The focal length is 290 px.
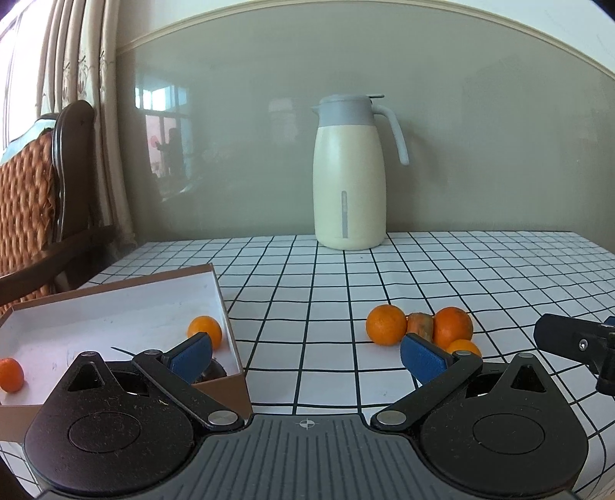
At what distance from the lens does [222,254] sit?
51.9 cm

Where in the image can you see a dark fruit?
[215,371]

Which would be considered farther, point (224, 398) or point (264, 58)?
point (264, 58)

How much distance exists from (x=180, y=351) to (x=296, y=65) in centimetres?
60.8

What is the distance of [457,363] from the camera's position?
8.4 cm

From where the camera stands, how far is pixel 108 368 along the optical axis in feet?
0.236

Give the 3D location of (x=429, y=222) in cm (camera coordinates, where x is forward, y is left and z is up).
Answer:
(59.4, -26.9, 9.7)

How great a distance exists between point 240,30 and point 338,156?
40.6 cm

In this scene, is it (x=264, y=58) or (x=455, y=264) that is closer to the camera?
(x=455, y=264)

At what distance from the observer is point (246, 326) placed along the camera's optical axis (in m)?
0.299

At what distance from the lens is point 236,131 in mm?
563

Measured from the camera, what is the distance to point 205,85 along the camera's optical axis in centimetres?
52.7

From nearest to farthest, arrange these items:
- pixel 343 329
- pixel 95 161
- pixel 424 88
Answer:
pixel 343 329 < pixel 424 88 < pixel 95 161

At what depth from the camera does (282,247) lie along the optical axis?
1.741 ft

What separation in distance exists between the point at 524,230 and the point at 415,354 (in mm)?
690

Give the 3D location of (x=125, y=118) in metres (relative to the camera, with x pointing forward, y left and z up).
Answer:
(0.556, 0.469, 0.377)

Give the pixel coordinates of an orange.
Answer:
(206, 327)

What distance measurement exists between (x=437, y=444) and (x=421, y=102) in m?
0.636

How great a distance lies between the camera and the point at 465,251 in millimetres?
459

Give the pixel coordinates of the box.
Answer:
(115, 304)
